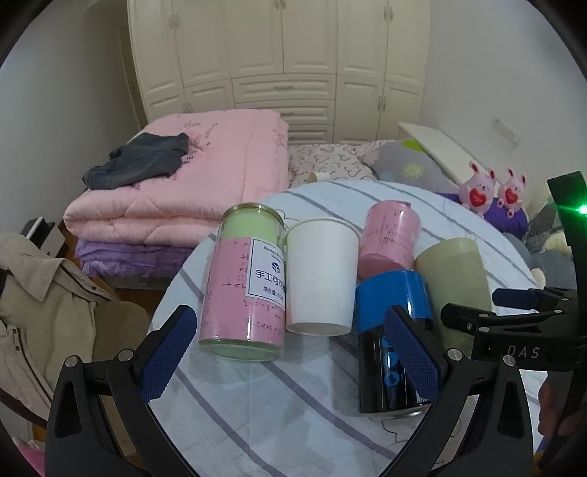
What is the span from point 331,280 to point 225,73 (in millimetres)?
1805

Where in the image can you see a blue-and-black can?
(378, 367)

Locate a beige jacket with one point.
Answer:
(40, 292)

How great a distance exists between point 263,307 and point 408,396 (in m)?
0.117

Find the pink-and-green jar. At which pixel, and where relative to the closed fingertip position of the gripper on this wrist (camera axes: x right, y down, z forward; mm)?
[246,290], offset (-29, 0, 24)

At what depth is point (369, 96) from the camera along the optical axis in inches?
58.01

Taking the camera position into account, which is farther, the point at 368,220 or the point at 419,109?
the point at 419,109

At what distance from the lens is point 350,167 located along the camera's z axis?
3.894 feet

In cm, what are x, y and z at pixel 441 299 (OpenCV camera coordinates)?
(13.4, 5.0, 16.1)

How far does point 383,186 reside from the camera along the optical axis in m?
0.340

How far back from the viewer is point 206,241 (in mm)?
275

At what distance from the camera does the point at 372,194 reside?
0.324 meters

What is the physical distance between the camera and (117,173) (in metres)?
0.657

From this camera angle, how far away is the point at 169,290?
0.226 meters

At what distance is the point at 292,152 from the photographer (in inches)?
52.41

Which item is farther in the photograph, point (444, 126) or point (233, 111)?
point (444, 126)

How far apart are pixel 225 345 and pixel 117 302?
2.027ft

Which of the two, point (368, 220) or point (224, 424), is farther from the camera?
point (368, 220)

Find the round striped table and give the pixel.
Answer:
[279,411]

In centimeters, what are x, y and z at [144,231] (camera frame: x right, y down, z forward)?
(-49.4, -3.6, 66.5)

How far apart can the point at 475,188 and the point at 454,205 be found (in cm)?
30.3

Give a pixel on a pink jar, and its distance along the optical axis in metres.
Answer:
(388,234), 0.196 metres

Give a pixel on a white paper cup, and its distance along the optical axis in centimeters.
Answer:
(320, 279), 16.8 centimeters
